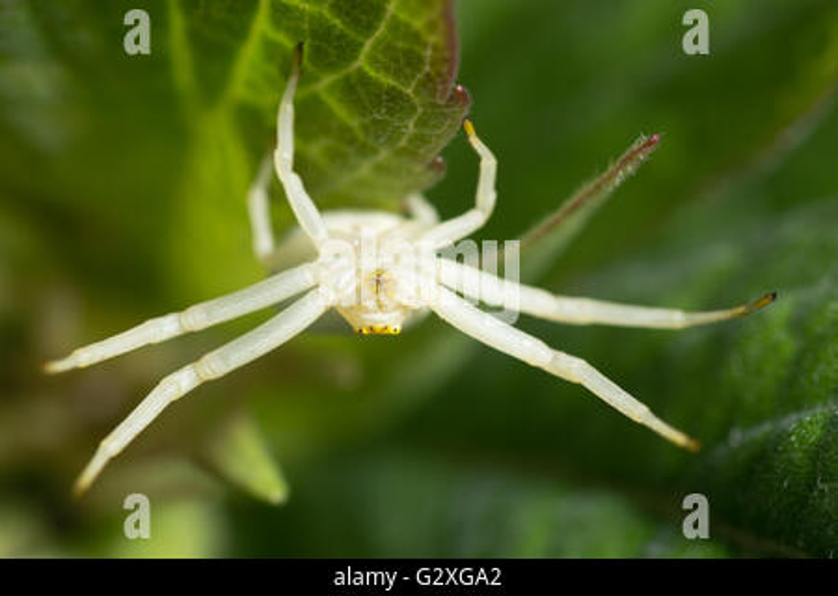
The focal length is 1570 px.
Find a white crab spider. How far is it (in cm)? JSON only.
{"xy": [375, 295], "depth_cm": 4.9}
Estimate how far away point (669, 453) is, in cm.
5.0
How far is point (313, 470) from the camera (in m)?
0.06
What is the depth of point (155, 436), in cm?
5.6
